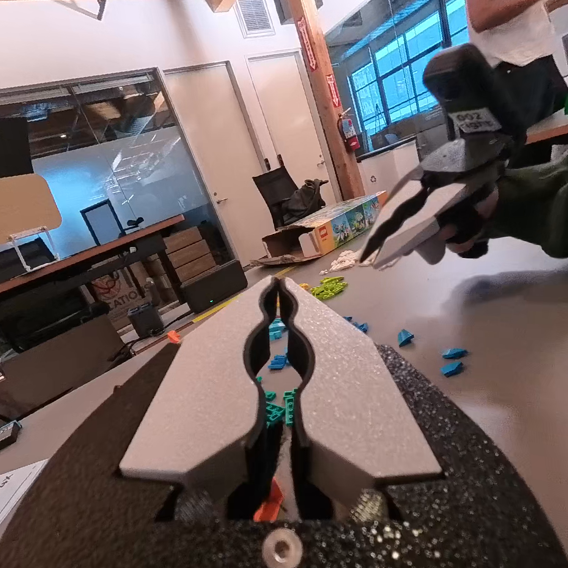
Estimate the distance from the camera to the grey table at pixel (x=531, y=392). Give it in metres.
0.20 metres

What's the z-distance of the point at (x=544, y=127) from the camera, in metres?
1.59 metres

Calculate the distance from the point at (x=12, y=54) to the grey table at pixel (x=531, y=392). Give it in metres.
4.50 metres

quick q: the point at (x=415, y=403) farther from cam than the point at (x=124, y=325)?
no

